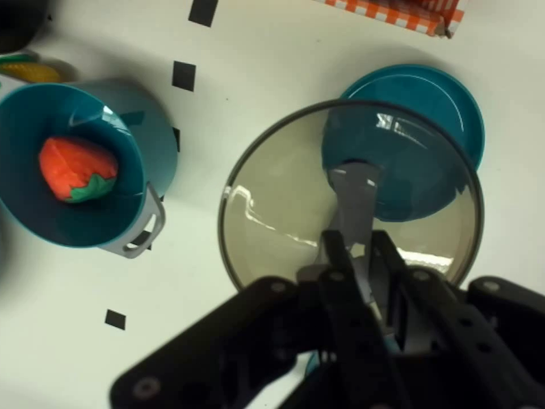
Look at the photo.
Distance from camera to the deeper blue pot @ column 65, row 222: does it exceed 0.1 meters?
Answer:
Yep.
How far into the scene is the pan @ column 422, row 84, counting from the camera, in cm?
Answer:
Approximately 29.8 centimeters.
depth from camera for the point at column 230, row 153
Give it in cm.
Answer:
Approximately 34.3 centimeters.
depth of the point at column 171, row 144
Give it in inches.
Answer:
Approximately 12.9 inches.
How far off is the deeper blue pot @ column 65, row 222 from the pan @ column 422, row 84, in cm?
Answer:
Approximately 28.4 centimeters.
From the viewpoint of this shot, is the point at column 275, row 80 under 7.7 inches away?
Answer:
Nope.
